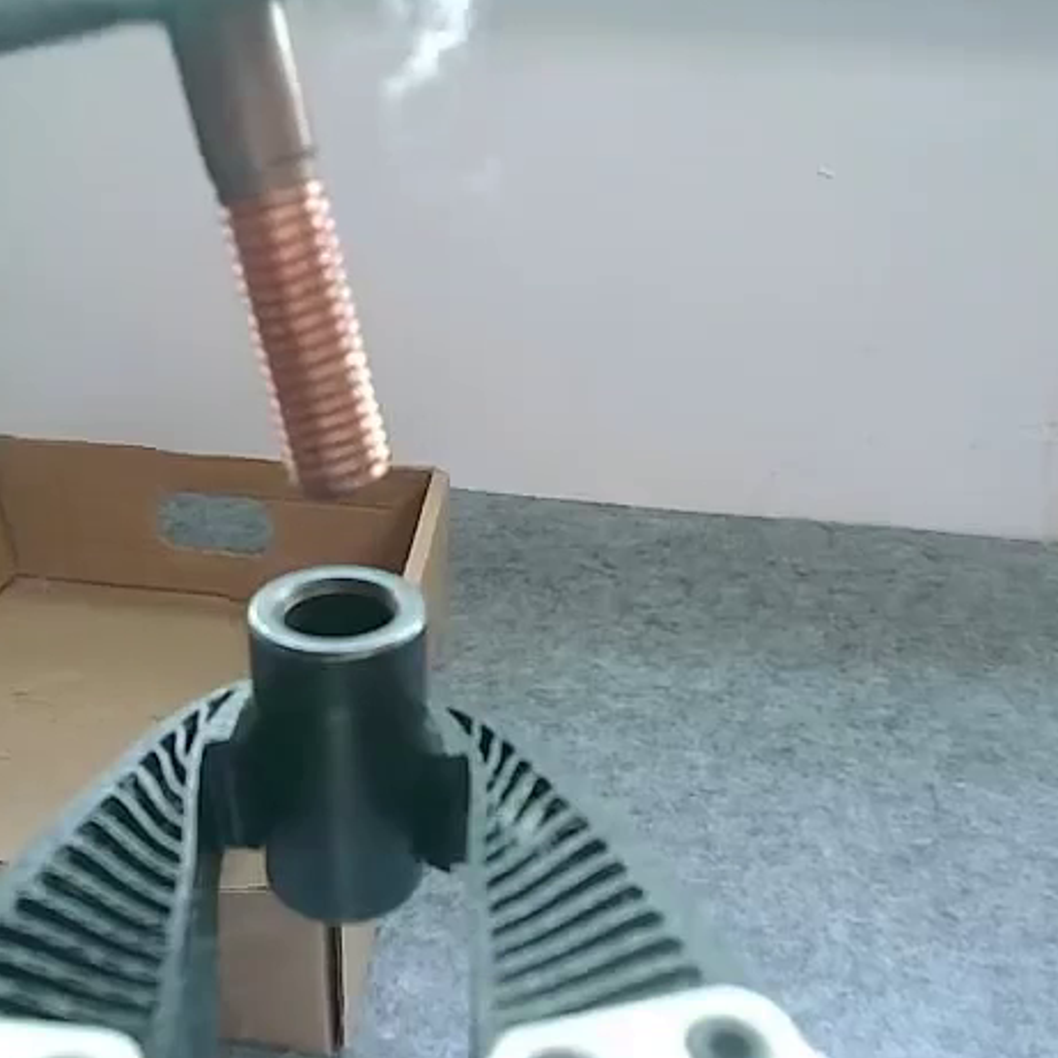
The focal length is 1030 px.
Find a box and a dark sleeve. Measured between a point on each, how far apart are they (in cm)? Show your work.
Box: at (86, 662), depth ~ 37.3 cm
Dark sleeve: at (333, 733), depth ~ 10.9 cm
Offset in the image plane ~ 12.6 cm
Depth offset = 37.3 - 10.9 = 26.4 cm
Distance = sqrt(offset in the image plane**2 + depth offset**2) = sqrt(12.6**2 + 26.4**2) = 29.3 cm
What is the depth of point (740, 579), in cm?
42.7
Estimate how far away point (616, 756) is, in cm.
34.0
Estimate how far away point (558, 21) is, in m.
0.382
